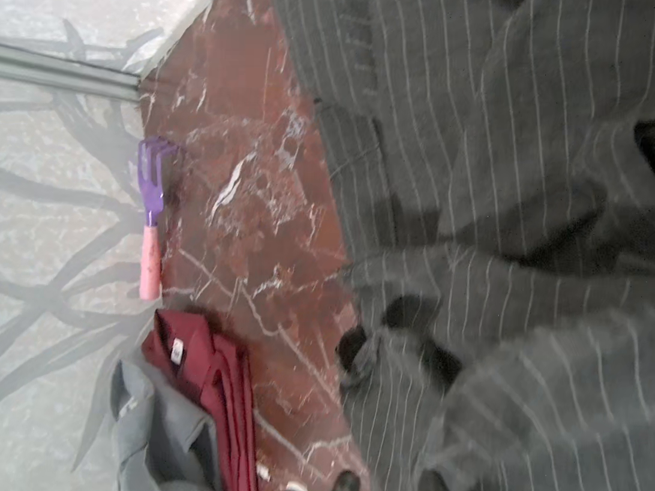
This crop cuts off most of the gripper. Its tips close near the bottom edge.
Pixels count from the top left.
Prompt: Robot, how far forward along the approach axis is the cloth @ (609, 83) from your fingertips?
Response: 12.4 cm

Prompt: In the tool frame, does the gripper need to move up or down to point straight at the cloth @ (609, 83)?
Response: up

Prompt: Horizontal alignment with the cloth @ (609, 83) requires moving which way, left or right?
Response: right

